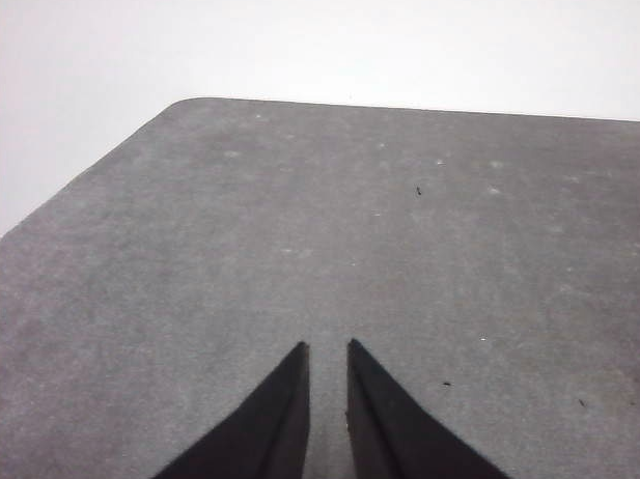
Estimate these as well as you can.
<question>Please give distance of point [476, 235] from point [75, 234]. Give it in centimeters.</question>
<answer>Approximately 33.9 cm.</answer>
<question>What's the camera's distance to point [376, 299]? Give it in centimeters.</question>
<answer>Approximately 33.2 cm.</answer>
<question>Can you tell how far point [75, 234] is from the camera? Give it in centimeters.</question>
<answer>Approximately 39.8 cm.</answer>
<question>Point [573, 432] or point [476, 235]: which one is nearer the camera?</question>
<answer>Point [573, 432].</answer>
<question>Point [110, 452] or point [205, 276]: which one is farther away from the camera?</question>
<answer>Point [205, 276].</answer>
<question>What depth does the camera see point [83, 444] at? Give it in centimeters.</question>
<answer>Approximately 23.4 cm.</answer>
